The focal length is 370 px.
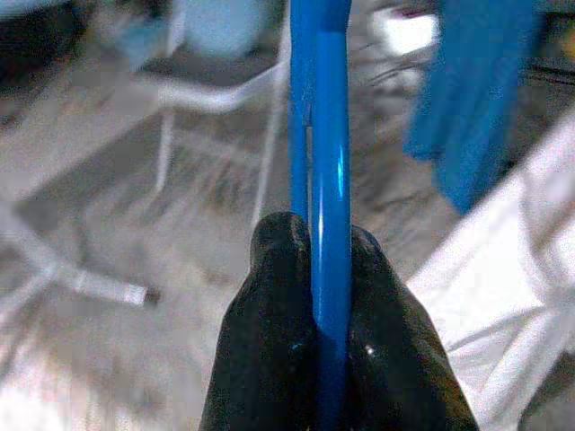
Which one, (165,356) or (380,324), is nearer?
(380,324)

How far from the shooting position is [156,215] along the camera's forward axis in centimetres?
114.7

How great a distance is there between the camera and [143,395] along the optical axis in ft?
2.544

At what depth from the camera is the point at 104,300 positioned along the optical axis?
0.936 metres

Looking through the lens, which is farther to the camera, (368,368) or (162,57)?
(162,57)

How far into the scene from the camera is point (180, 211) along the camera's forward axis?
1.147 meters

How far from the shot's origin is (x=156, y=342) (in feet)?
2.788

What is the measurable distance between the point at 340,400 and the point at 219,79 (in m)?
0.934

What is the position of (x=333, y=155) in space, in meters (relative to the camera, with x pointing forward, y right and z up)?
(0.065, 0.007, 0.010)

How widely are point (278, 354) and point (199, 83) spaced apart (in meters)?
0.930

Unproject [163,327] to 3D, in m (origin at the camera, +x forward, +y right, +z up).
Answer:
(0.874, -0.309, -0.271)

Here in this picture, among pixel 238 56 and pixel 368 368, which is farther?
pixel 238 56

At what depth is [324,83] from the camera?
6.8 cm

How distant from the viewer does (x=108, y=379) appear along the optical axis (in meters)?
0.804

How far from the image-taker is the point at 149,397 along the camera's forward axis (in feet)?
2.531

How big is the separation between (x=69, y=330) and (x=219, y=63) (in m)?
0.774

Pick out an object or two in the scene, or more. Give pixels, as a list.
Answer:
- blue plastic hanger (329, 171)

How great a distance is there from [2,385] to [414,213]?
1.102 m
